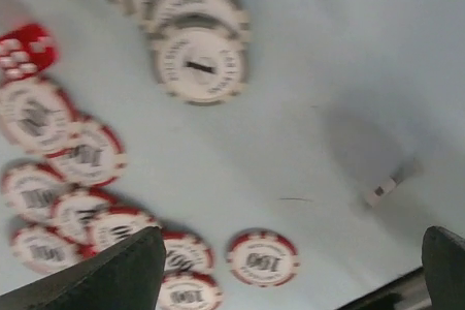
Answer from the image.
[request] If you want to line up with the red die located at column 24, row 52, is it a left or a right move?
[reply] Left
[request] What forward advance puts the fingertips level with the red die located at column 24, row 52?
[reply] Roughly 6.9 centimetres
